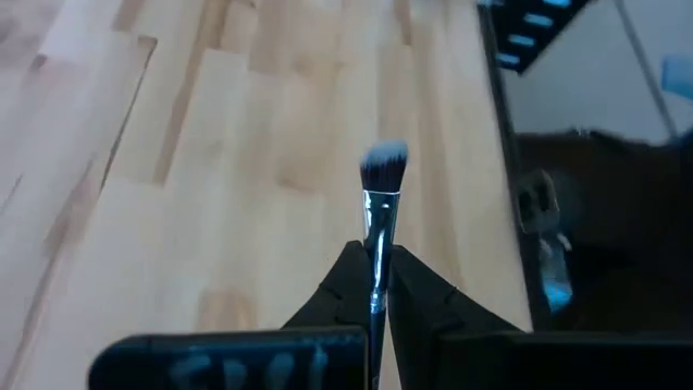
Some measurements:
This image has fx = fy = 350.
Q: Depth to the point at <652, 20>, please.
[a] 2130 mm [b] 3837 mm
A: a
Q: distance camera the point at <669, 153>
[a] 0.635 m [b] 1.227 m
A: a
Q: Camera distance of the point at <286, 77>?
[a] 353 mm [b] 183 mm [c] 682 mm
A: a
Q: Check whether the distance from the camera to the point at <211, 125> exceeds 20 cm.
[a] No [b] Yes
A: b
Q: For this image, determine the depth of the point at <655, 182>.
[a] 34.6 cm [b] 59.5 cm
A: b
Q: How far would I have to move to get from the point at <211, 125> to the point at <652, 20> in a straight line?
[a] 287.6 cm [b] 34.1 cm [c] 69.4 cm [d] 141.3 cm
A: a
